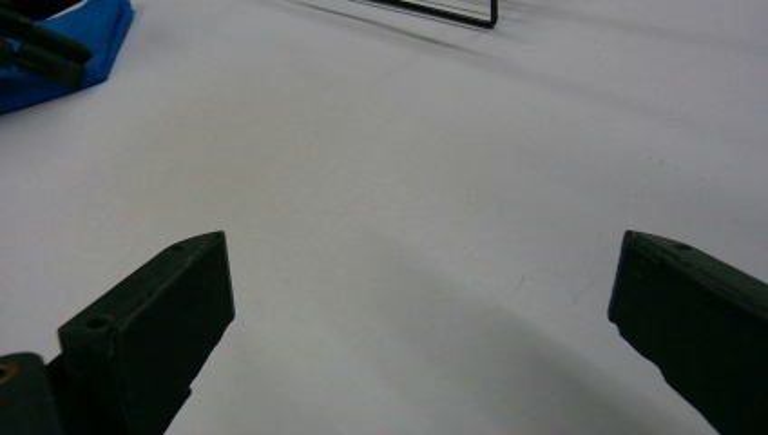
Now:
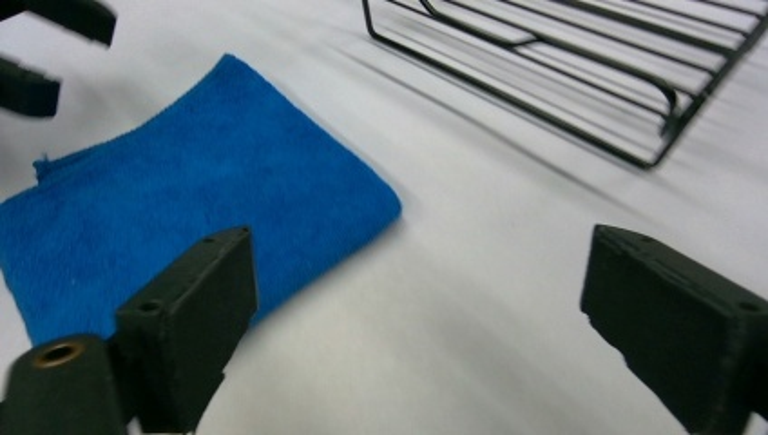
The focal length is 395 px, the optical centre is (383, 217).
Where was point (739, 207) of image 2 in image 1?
[552, 39]
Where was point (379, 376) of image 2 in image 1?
[283, 165]
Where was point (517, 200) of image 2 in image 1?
[395, 60]
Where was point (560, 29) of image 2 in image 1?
out of view
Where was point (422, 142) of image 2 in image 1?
[335, 40]
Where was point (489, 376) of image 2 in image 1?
[356, 153]
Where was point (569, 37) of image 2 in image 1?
out of view
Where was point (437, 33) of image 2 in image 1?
out of view
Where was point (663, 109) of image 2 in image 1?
out of view
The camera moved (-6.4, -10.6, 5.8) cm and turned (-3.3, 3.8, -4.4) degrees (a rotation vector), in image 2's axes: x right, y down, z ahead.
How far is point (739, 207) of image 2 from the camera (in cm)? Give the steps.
In image 1: (552, 39)
Lens distortion: small
Corrected for the turn = (552, 39) rotated by (3.3, -3.8, 4.4) degrees = (540, 29)
Disparity in x = 540 - 739 = -199 px
Pixels from centre = 540 - 383 = 157 px
Depth = (focal length * move right - pixels from centre * move ahead) / disparity = (395 * (-6.4) - 157 * 5.8) / (-199) = (-2528 - 910.6) / (-199) = -3438.6 / (-199) = 17.3 cm
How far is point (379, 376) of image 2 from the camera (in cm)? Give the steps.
In image 1: (283, 165)
Lens distortion: small
Corrected for the turn = (283, 165) rotated by (3.3, -3.8, 4.4) degrees = (259, 132)
Disparity in y = 132 - 376 = -244 px
Pixels from centre = 132 - 217 = -85 px
Depth = (focal length * move down - pixels from centre * move ahead) / disparity = (395 * (-10.6) - (-85) * 5.8) / (-244) = (-4187 - (-493)) / (-244) = -3694 / (-244) = 15.1 cm
